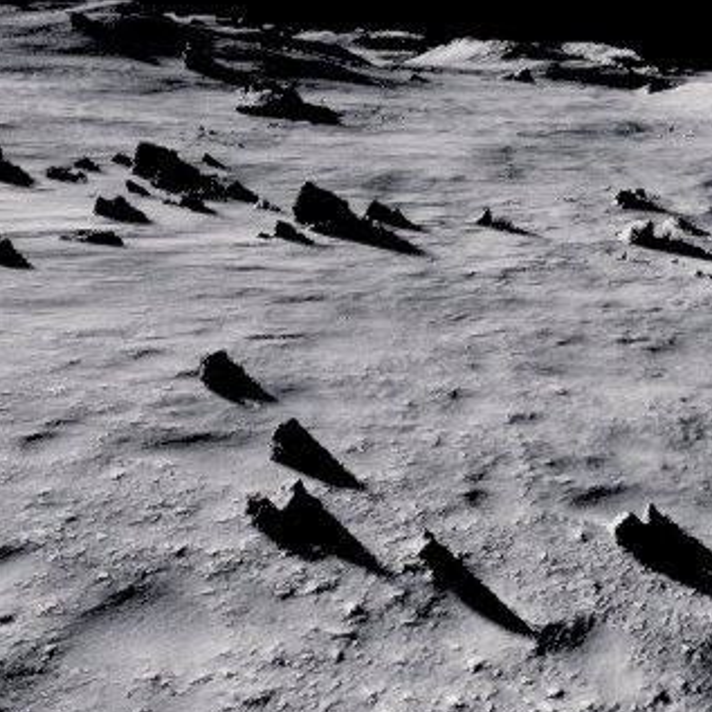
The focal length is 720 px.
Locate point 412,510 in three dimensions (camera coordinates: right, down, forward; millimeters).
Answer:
(552, 1370, 6720)

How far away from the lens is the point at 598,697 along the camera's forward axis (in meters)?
4.63

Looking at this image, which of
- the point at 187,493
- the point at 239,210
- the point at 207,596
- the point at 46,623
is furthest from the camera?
the point at 239,210

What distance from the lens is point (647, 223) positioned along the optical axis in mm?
22113

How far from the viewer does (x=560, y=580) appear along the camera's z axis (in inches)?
229

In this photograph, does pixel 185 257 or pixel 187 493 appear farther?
pixel 185 257

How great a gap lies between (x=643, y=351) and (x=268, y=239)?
439 inches

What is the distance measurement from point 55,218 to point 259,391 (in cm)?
1399

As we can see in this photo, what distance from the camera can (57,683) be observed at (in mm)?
4612

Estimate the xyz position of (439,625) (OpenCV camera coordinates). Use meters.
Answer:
(0.62, 1.85, 5.23)

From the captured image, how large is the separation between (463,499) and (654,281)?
43.7 ft

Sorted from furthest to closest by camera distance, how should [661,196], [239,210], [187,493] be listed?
1. [661,196]
2. [239,210]
3. [187,493]

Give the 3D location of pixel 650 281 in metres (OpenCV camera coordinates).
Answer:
(7.79, -1.95, 17.89)

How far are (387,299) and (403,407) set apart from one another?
5.55 metres

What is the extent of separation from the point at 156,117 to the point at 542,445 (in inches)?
1897

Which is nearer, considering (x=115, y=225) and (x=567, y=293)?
(x=567, y=293)

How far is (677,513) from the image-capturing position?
706 centimetres

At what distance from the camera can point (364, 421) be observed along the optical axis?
340 inches

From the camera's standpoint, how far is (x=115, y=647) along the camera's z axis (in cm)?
490

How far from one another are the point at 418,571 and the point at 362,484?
1451mm

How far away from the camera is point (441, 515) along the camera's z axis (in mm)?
6680

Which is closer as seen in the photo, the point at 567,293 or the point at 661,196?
the point at 567,293

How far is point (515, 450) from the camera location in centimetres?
819
